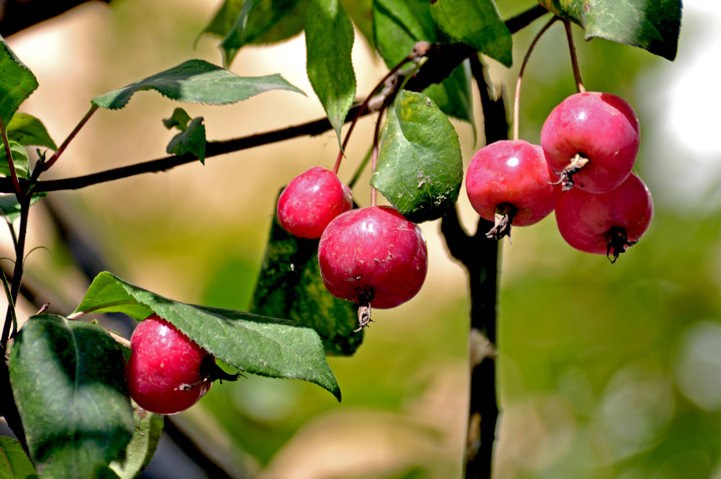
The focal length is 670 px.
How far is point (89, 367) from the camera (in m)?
0.142
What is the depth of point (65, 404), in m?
0.134
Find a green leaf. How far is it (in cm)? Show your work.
Pixel: (223, 332)
Edges: (89, 288), (339, 388)
Span in the image = sqrt((339 - 89)**2 + (388 - 288)**2) = 269 px
Real span ~ 5.9 cm
Distance = focal length * real span / span in the image = 670 * 5.9 / 269 = 14.7 cm
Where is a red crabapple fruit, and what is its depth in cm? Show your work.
Pixel: (373, 258)
Edges: (318, 245), (426, 270)
Span in the image = sqrt((426 - 318)**2 + (270 - 245)**2) = 111 px
Real span ~ 2.6 cm
Distance = focal length * real span / span in the image = 670 * 2.6 / 111 = 15.7 cm
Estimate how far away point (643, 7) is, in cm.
13.8
